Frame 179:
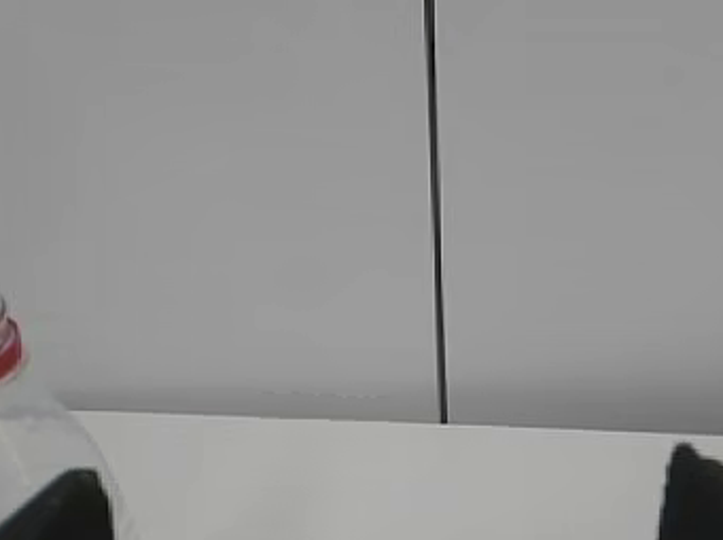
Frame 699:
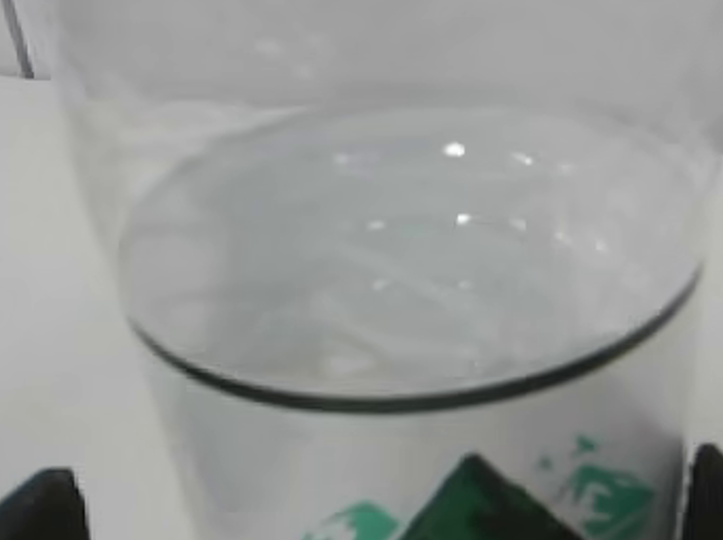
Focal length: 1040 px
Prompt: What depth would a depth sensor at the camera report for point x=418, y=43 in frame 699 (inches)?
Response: 17.0

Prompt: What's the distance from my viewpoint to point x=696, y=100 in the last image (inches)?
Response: 15.6

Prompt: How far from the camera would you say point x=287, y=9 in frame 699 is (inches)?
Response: 17.8

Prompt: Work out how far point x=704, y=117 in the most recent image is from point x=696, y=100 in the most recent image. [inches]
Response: 0.3

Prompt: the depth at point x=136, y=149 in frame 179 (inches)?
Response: 21.2

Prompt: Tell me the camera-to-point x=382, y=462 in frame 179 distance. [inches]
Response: 21.4

